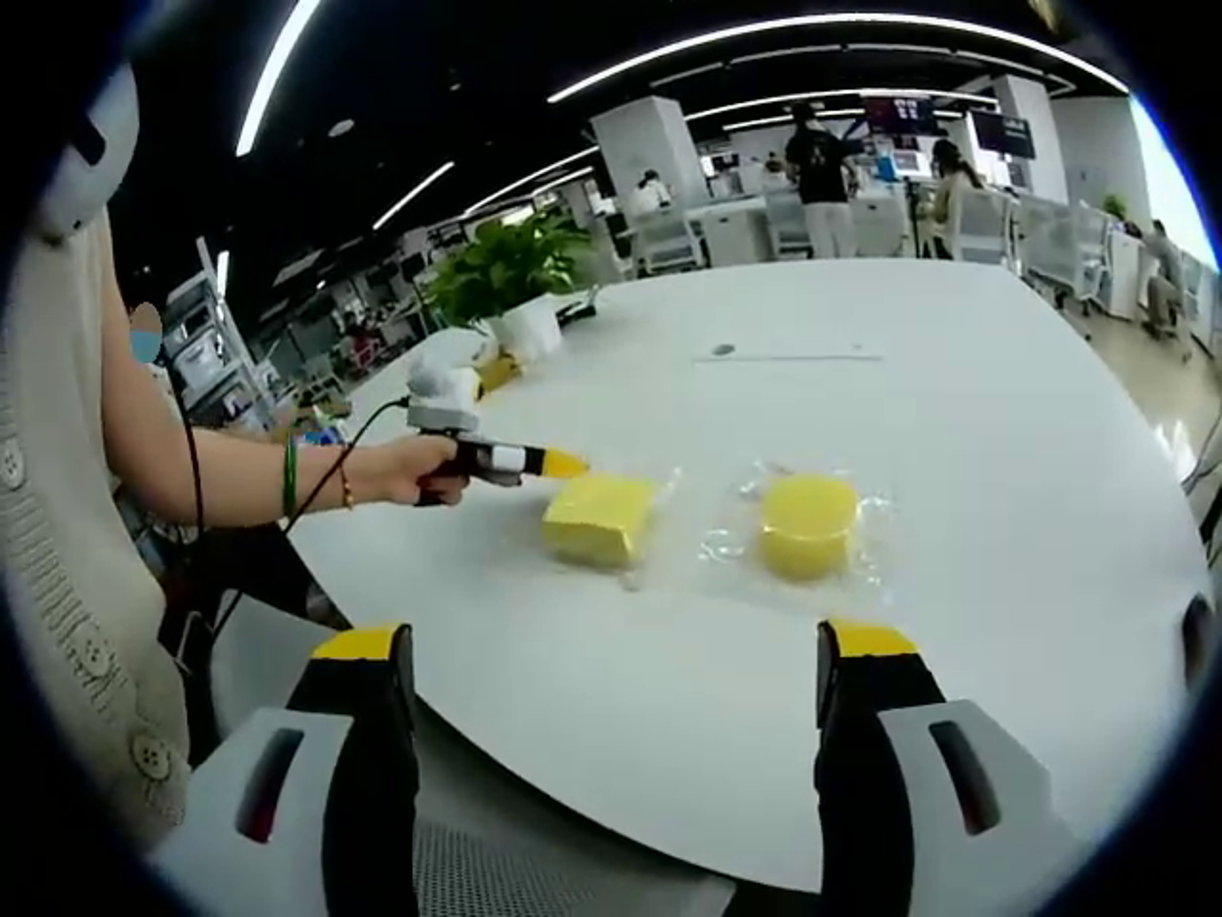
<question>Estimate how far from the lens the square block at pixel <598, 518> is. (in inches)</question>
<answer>Approximately 13.1 inches</answer>
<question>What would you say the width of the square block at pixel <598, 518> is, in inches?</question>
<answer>Approximately 3.5 inches</answer>
